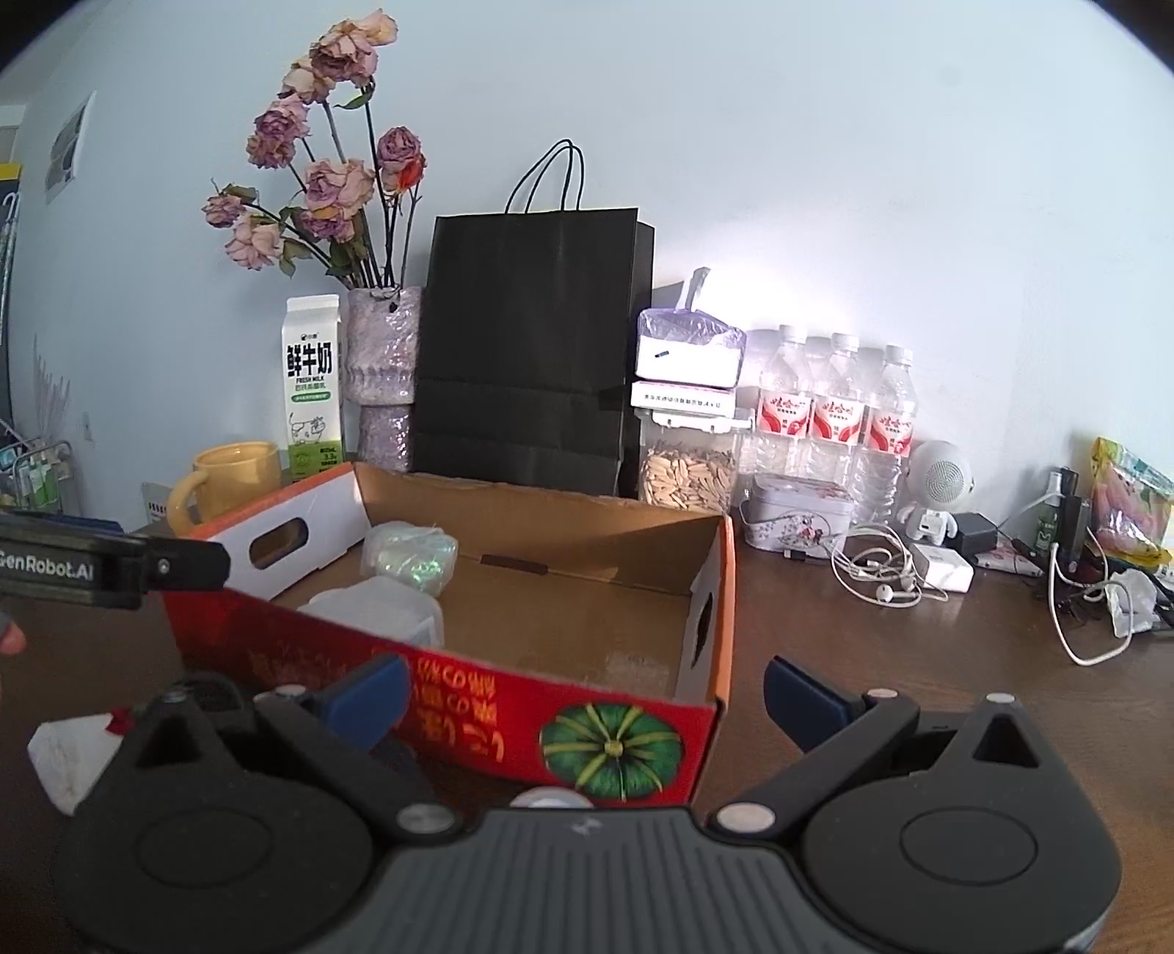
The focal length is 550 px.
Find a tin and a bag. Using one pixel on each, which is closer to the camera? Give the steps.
Tin: at (800, 514), depth ≈ 51.4 cm
Bag: at (409, 555), depth ≈ 34.7 cm
Compare the depths: 34.7 < 51.4
Closer: bag
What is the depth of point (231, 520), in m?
0.323
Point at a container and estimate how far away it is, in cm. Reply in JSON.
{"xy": [382, 606], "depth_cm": 30.0}
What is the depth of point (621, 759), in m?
0.210
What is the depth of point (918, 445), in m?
0.574
